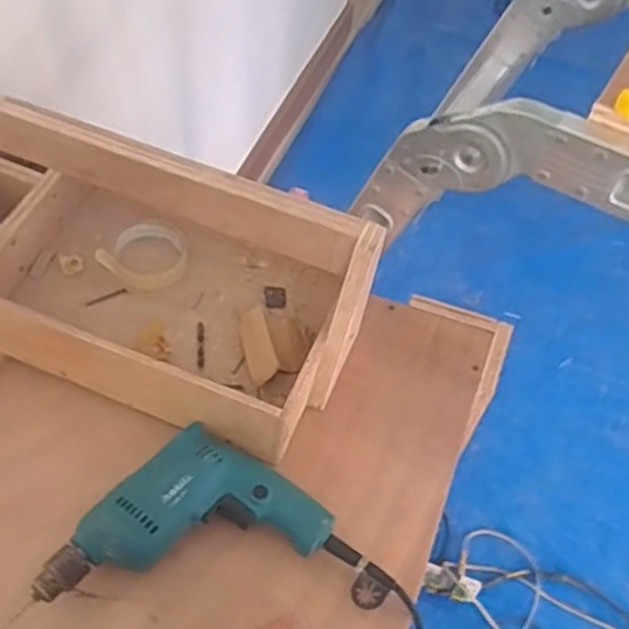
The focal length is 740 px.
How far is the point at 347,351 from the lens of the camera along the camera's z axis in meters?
0.817

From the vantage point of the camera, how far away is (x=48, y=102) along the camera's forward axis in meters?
0.995

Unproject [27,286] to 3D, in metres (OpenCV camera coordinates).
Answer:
(-0.316, -0.030, 0.795)

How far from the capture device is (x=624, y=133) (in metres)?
0.659

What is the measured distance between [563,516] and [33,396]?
3.593 ft

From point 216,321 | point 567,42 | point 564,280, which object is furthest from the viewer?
point 564,280

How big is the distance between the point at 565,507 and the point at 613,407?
25.6 cm

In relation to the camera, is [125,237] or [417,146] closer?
[417,146]

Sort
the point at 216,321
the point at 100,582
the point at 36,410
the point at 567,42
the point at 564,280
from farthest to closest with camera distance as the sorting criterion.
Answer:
1. the point at 564,280
2. the point at 567,42
3. the point at 216,321
4. the point at 36,410
5. the point at 100,582

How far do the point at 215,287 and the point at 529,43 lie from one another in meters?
0.491

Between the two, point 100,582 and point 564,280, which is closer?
point 100,582

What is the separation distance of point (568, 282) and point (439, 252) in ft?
0.969

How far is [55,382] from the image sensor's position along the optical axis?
74.6 cm

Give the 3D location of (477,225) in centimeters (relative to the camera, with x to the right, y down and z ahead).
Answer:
(38.4, -20.4, 186.9)

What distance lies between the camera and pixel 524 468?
1521 mm

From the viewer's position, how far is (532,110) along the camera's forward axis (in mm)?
678

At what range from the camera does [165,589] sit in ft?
2.136

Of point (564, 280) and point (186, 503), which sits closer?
point (186, 503)

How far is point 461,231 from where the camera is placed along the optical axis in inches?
73.51

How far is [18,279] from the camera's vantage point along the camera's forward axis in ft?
2.580

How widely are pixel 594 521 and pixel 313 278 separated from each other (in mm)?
908

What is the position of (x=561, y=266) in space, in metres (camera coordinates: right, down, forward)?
(0.560, -0.101, 1.802)

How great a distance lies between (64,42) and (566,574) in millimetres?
1213
